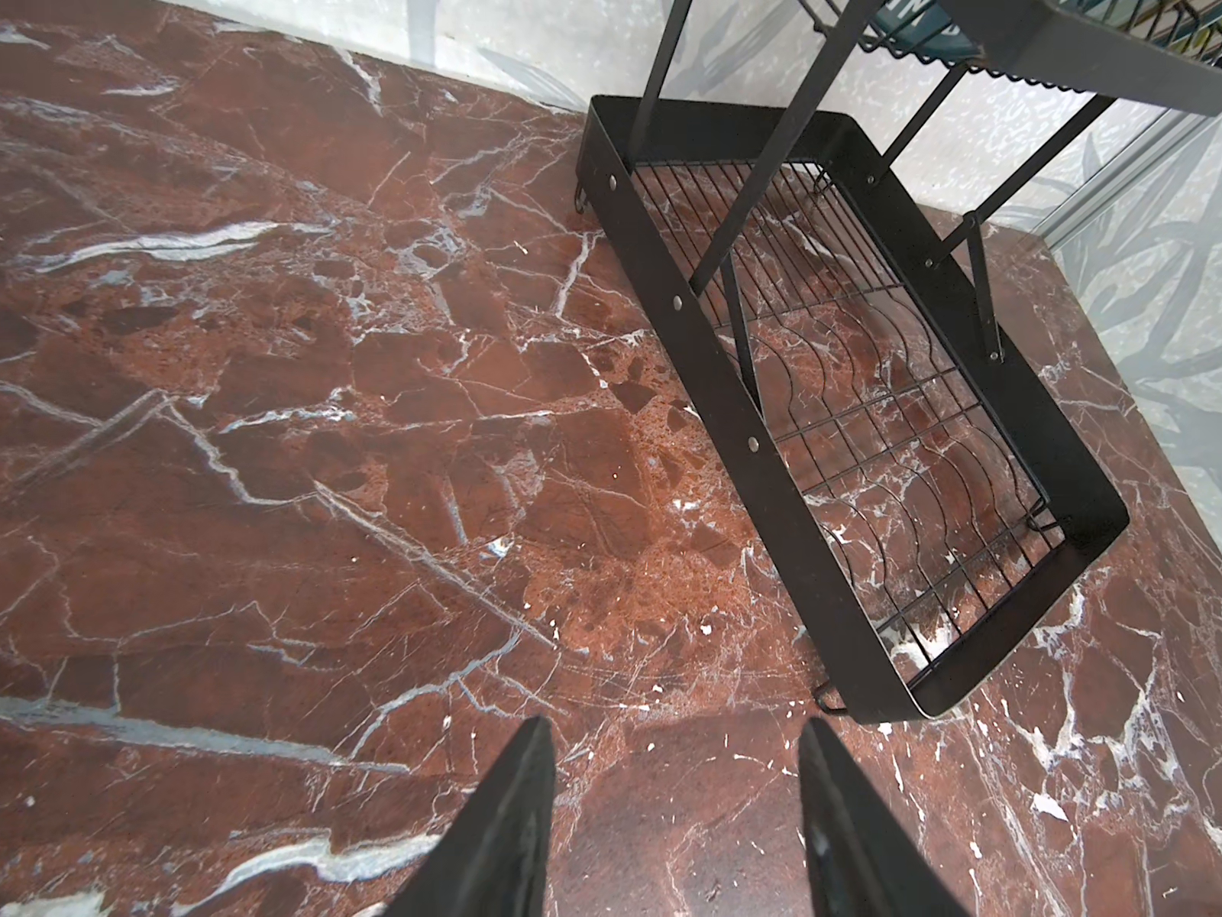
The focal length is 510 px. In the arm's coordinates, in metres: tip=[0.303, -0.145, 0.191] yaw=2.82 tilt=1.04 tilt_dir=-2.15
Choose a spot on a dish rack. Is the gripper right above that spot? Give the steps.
Dish rack: at (748, 476)
Going straight down, the gripper lands at: (534, 764)
Offset right in the picture ~ 0.098 m
Offset up in the picture ~ 0.137 m
Picture right, in the arm's axes = (cos(yaw), sin(yaw)) = (cos(2.82), sin(2.82)) = (-0.949, 0.316)
Picture up, in the arm's axes = (-sin(yaw), cos(yaw)) = (-0.316, -0.949)
Move = offset right * picture right + offset up * picture up = 0.098 * (-0.949, 0.316) + 0.137 * (-0.316, -0.949) = (-0.136, -0.099) m
New position = tip + move = (0.303, -0.145) + (-0.136, -0.099) = (0.167, -0.244) m
Length of the move = sqrt((-0.136)**2 + (-0.099)**2) = 0.168 m
Lined up (within 0.02 m)? 0.168 >= 0.02, so no
